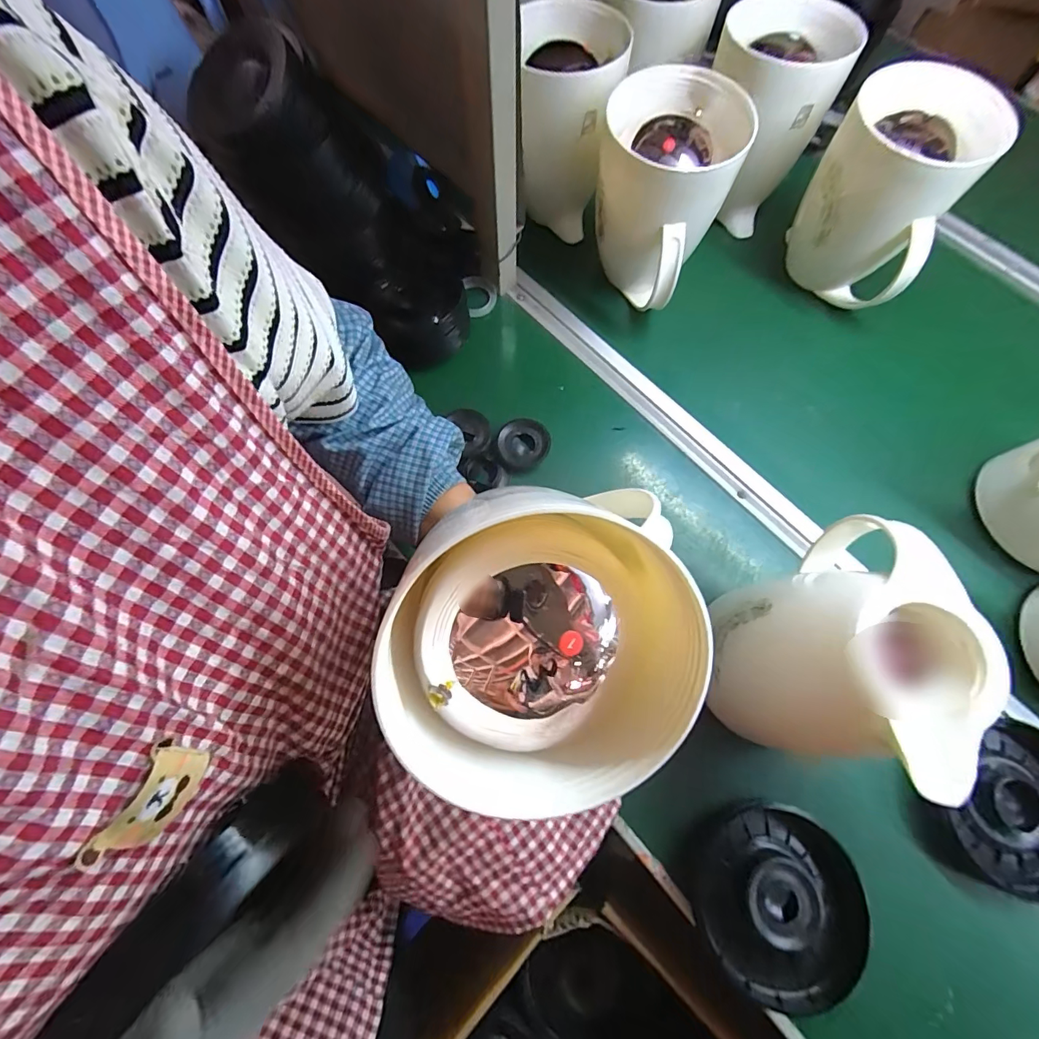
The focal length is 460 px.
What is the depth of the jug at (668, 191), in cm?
53.5
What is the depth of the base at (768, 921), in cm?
38.8
